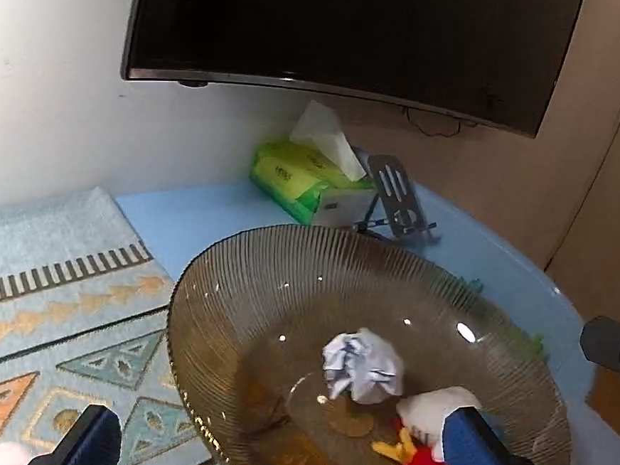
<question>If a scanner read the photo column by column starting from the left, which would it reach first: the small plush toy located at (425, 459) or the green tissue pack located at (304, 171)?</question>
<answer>the green tissue pack</answer>
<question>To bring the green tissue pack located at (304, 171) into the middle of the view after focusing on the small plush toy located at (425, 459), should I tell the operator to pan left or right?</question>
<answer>left</answer>
